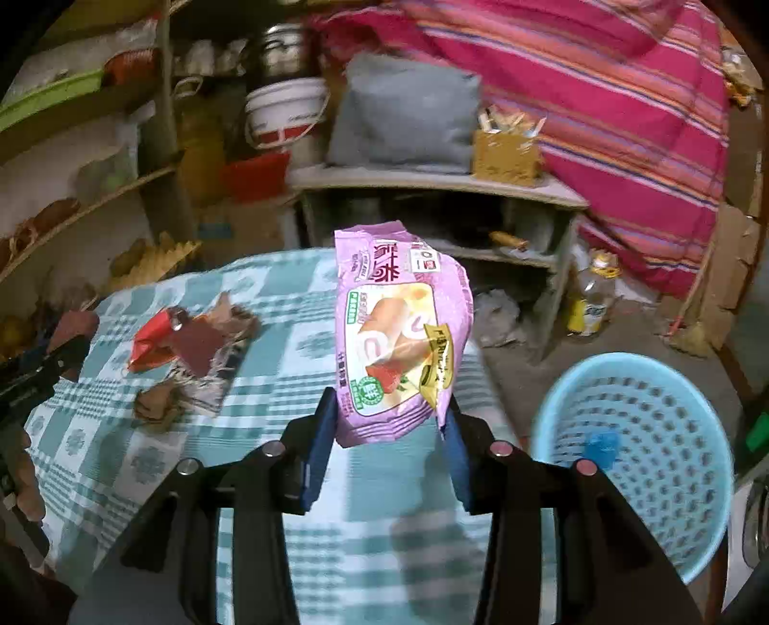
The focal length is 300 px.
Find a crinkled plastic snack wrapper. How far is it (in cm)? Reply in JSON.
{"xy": [404, 298], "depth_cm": 12.4}
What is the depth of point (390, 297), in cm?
12.5
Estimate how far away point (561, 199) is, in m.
0.580
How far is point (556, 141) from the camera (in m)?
0.752
